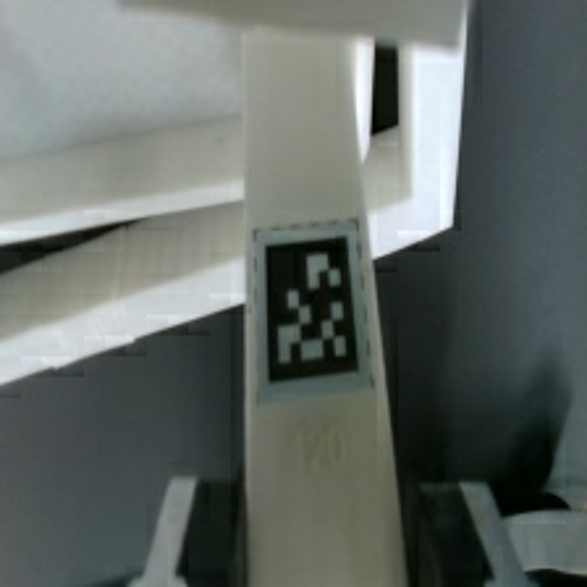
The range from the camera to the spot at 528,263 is 0.275 m.
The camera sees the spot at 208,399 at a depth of 0.324 m.
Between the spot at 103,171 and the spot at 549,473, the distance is 0.445 m.
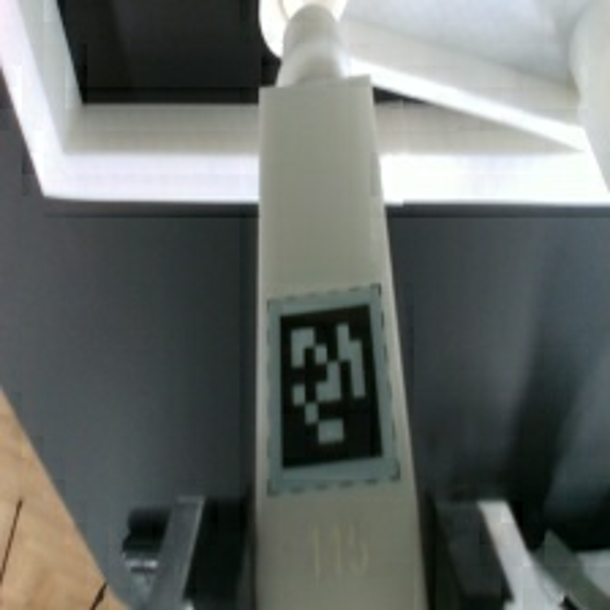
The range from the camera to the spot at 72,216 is 0.313 m.
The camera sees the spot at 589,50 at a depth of 0.234 m.
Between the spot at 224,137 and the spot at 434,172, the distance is 0.124 m.
